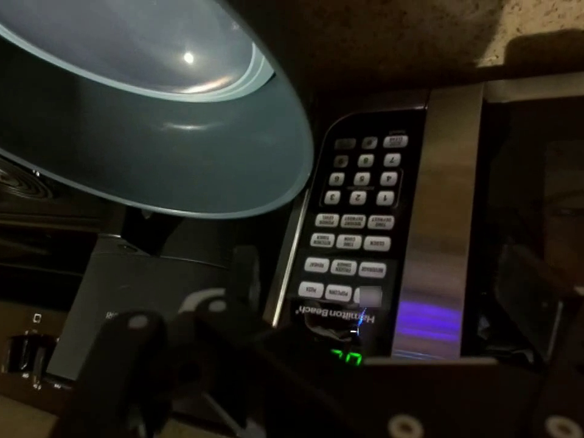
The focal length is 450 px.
3D dist the spot at (577, 67) to the control panel @ (359, 210) - 188 mm
the spot at (214, 258) → the spot at (427, 374) length - 342 mm
sensor-to-control panel @ (359, 210) distance - 295 mm
the spot at (214, 258) depth value - 419 mm
